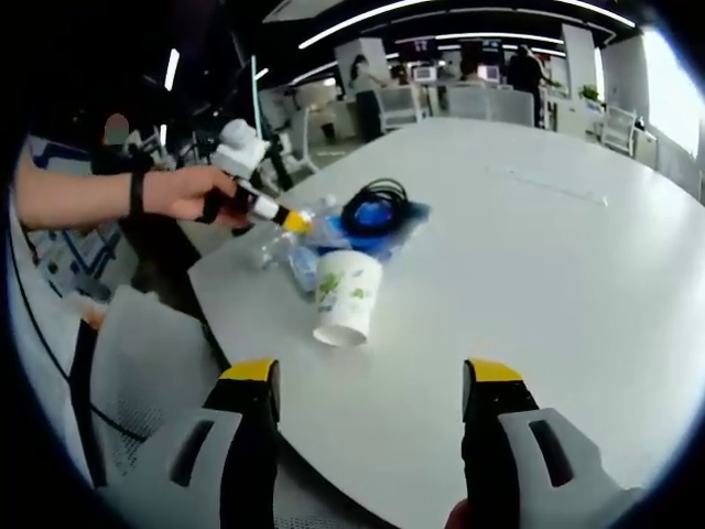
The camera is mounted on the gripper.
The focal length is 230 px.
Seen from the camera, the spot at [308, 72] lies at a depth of 3408 mm.
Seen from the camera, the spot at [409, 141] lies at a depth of 703 mm.
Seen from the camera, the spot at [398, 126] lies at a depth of 2355 mm.
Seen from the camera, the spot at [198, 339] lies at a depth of 266 mm.
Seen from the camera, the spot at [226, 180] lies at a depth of 259 mm.
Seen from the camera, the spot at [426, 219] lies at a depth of 324 mm.
